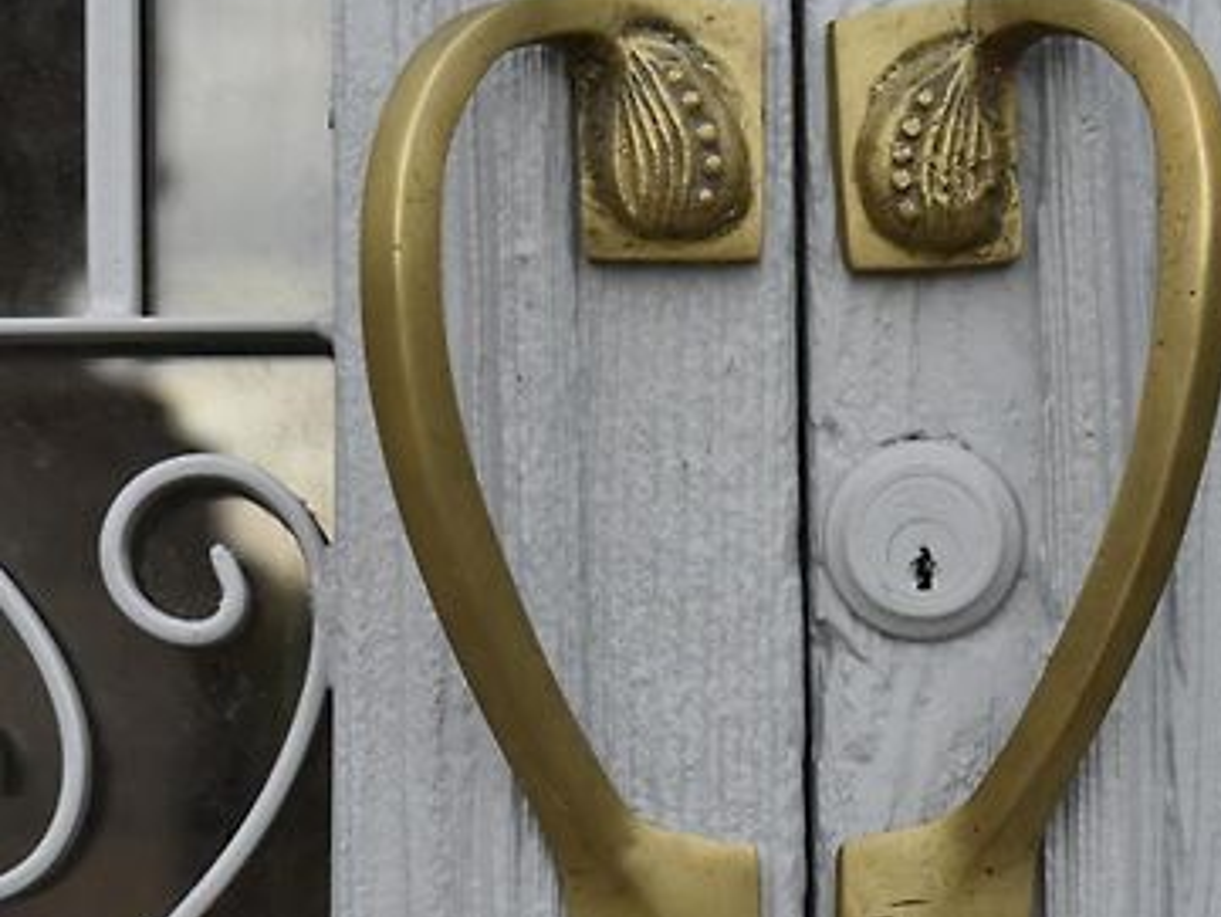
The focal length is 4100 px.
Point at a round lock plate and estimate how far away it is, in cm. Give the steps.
Location: (925, 539)
Edge pixels: (826, 529), (1023, 549)
Apparent size = √((1023 - 826)² + (549 - 529)²) = 198 px
Physical size ≈ 4.1 cm
Depth = focal length · physical size / apparent size = 4100 · 4.1 / 198 = 84.9 cm
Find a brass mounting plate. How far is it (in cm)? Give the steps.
Location: (925, 140)
Edge pixels: (904, 8), (941, 269)
Apparent size = √((941 - 904)² + (269 - 8)²) = 264 px
Physical size ≈ 5.5 cm
Depth = focal length · physical size / apparent size = 4100 · 5.5 / 264 = 85.4 cm
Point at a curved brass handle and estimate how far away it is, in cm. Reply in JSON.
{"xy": [985, 844], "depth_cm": 83.8}
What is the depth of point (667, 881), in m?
0.843
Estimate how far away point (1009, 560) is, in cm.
85.3
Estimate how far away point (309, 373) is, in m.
0.884
